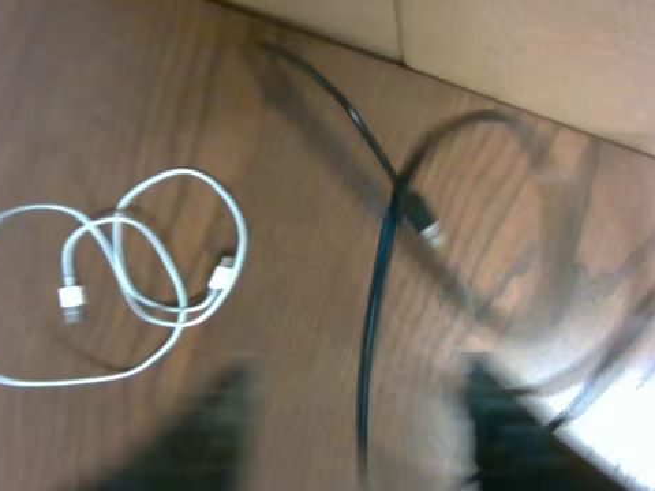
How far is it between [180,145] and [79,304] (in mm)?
143

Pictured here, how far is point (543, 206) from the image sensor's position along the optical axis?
0.258 meters

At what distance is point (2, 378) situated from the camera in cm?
35.5

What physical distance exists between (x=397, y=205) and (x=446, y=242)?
0.125ft

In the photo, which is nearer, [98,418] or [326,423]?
[326,423]

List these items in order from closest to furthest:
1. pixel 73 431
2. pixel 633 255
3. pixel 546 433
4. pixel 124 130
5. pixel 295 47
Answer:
1. pixel 546 433
2. pixel 633 255
3. pixel 295 47
4. pixel 124 130
5. pixel 73 431

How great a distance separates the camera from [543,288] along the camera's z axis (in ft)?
0.854

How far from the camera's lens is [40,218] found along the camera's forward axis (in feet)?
1.116

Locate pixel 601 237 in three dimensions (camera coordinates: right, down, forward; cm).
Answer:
(16.1, -0.4, 25.1)

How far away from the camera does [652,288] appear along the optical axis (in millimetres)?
246

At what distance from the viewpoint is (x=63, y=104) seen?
0.331 meters

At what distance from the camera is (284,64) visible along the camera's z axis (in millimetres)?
291

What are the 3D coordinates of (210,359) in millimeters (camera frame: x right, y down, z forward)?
(-81, 80, 313)

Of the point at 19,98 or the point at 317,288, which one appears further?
the point at 19,98

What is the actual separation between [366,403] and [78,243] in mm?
238

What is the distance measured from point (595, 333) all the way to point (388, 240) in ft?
0.443

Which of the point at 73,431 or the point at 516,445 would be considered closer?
the point at 516,445

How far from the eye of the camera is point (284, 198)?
11.62 inches

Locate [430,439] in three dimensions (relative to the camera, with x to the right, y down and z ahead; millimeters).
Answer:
(66, 125, 281)

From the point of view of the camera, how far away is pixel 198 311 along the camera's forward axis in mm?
314

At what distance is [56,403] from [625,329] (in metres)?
0.399

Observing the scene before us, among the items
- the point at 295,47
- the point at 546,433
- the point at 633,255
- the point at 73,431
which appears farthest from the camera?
the point at 73,431

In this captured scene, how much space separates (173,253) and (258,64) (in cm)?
14.1
